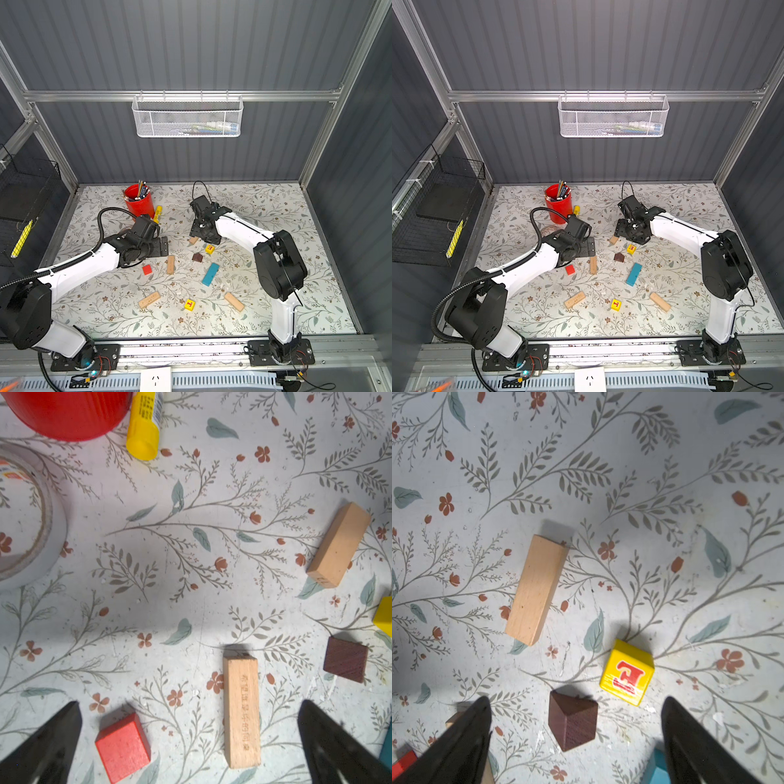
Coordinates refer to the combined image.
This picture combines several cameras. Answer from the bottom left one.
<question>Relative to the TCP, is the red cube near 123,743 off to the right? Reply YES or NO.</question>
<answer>NO.</answer>
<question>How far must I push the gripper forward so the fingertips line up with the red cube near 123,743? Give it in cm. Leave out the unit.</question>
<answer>3.3</answer>
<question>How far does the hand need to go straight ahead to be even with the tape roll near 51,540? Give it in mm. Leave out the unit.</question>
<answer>93</answer>
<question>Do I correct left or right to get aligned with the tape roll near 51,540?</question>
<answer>left</answer>
